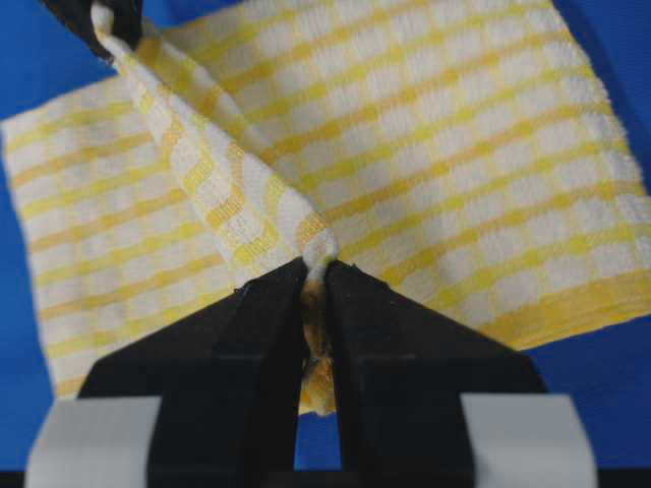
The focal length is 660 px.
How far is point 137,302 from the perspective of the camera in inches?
8.97

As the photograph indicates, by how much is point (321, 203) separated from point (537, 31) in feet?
0.302

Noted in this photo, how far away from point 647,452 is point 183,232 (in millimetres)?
159

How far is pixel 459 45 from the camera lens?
8.91 inches

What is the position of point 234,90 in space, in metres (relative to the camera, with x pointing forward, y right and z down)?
(0.242, -0.032, -0.060)

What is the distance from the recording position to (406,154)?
22.3 cm

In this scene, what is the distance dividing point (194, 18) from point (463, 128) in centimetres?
11.6

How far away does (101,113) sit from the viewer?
9.91 inches

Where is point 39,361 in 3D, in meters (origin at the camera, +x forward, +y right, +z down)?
(0.242, -0.103, 0.040)

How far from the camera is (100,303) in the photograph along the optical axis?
231mm

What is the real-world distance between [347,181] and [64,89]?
13.1cm

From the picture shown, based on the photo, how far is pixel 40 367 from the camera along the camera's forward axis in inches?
9.49

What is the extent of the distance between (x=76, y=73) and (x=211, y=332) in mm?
213

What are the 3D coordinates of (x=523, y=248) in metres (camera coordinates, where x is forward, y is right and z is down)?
(0.206, 0.063, -0.002)

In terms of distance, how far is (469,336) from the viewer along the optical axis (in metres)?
0.094

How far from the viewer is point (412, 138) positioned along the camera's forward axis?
8.80 inches

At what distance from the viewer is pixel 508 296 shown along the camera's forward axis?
20.4 cm

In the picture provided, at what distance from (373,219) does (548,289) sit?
0.059 m
